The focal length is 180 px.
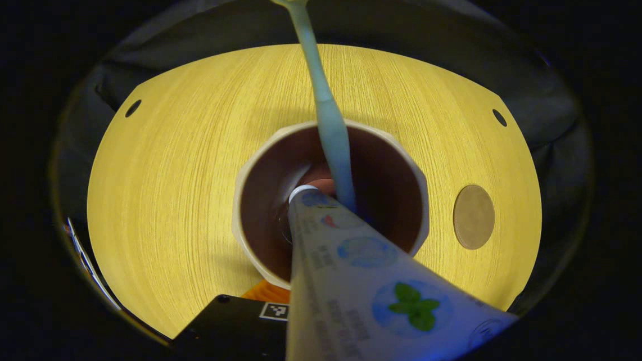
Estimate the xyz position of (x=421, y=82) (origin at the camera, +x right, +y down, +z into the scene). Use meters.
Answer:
(0.182, -0.207, 0.246)

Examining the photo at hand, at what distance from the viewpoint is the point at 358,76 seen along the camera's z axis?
9.41 inches

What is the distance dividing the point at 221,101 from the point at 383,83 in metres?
0.255

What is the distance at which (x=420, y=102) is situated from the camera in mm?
233

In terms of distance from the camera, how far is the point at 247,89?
0.734 ft

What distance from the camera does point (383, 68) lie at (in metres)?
0.247

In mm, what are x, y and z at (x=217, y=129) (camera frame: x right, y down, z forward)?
(-141, -80, 206)

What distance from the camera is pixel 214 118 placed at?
0.210 metres

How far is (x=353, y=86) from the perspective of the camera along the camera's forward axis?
0.233m

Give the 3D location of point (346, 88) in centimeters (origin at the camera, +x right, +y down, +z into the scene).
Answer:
(3.5, -15.4, 23.2)

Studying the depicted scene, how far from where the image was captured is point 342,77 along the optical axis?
0.778ft

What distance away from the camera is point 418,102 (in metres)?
0.233

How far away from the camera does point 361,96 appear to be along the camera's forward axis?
22.9 cm
